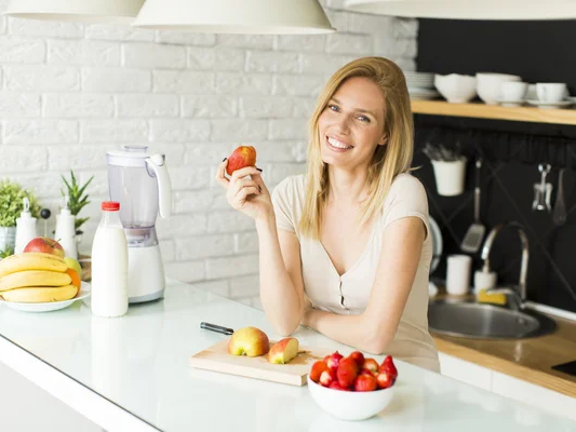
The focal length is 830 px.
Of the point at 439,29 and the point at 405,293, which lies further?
the point at 439,29

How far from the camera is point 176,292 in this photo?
239 centimetres

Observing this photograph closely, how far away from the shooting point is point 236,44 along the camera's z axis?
3118 millimetres

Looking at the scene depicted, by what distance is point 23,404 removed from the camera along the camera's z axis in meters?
2.34

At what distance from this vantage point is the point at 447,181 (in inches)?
136

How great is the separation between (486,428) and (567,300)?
1.88 m

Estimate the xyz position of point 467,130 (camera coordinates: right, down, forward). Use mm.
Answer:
(750, -359, 3492)

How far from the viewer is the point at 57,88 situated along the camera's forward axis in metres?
2.70

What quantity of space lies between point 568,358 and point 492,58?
129cm

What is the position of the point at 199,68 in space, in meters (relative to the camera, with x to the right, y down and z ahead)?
(-0.32, -0.54, 3.03)

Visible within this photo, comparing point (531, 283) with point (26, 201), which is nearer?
point (26, 201)

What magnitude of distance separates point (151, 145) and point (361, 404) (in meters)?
1.75

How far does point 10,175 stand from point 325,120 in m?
1.11

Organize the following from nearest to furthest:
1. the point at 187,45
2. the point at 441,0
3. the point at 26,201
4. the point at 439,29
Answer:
the point at 441,0 → the point at 26,201 → the point at 187,45 → the point at 439,29

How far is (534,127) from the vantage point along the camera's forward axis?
3277mm

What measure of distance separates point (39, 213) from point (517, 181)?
6.05 feet

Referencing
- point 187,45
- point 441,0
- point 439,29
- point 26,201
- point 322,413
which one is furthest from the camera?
point 439,29

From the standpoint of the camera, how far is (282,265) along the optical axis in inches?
82.3

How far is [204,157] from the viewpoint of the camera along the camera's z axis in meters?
3.10

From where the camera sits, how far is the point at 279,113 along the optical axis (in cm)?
329

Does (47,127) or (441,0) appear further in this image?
(47,127)

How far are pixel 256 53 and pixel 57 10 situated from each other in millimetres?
1484

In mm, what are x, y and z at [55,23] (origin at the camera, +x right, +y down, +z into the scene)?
(-749, -622, 2669)
